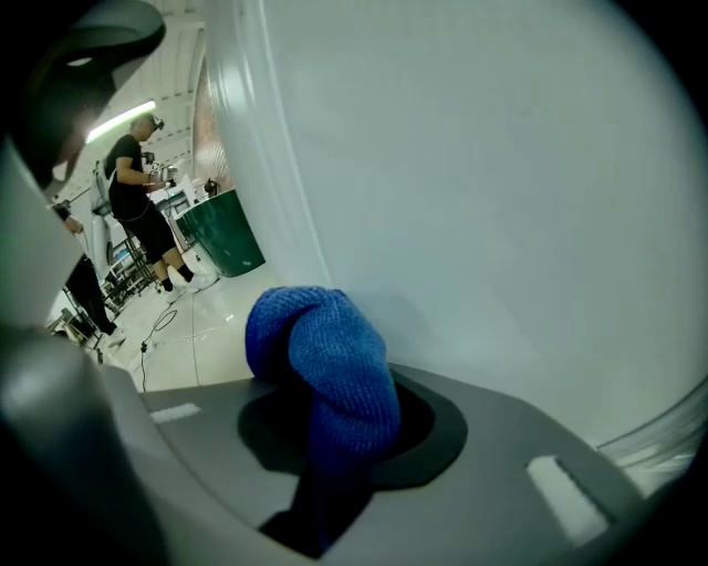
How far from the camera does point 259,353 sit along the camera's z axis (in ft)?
0.243

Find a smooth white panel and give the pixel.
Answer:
(475, 198)

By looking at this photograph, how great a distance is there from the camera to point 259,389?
0.063m

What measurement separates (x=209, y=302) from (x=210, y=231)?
0.424 m

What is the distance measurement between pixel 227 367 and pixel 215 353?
12.0 cm

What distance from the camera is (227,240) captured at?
2.880 feet

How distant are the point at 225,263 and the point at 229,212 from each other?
0.350m

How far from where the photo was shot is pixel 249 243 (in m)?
0.963

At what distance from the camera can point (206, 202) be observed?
0.688m

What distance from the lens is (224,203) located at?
2.501 ft

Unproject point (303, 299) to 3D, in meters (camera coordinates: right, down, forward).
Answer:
(-0.024, 0.009, 0.077)

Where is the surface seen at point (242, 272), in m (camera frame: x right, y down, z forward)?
(-0.770, -0.049, 1.021)

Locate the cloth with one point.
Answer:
(325,369)

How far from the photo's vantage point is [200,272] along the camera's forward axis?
3.323 feet

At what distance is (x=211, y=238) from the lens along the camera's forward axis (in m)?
0.829
